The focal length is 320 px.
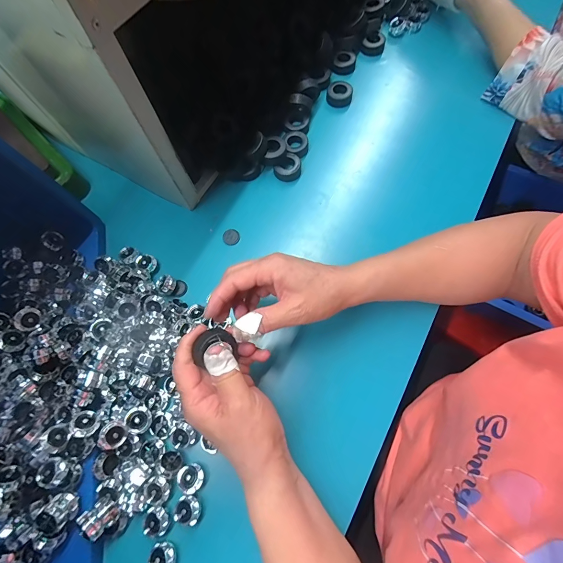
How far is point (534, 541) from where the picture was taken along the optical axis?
0.172 m

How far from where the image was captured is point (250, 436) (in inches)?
9.73

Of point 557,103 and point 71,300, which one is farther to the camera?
point 557,103

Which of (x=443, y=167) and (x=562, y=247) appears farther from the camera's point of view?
(x=443, y=167)

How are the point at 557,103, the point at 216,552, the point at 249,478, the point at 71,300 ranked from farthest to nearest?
1. the point at 557,103
2. the point at 71,300
3. the point at 216,552
4. the point at 249,478

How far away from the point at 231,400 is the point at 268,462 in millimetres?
57

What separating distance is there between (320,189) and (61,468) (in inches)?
16.25

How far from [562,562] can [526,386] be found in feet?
0.360

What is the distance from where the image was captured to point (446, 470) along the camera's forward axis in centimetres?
26.2

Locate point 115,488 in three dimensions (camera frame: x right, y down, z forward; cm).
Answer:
(-16.0, 19.8, 30.4)

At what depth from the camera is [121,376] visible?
332 millimetres

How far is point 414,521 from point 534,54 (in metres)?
0.558

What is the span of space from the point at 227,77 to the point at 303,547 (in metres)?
0.508

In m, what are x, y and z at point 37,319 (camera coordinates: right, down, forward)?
(-0.266, 0.041, 0.345)

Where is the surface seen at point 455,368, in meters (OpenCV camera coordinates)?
(0.237, 0.119, 0.431)

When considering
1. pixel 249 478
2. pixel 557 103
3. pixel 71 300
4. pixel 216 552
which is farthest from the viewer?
pixel 557 103

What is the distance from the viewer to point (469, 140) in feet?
1.492

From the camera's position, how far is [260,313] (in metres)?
0.276

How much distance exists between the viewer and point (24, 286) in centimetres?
36.7

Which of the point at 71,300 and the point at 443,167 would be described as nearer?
the point at 71,300

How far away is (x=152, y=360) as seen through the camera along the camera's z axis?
33.2 cm

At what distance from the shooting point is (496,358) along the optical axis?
11.22 inches

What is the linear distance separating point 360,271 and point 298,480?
0.632ft
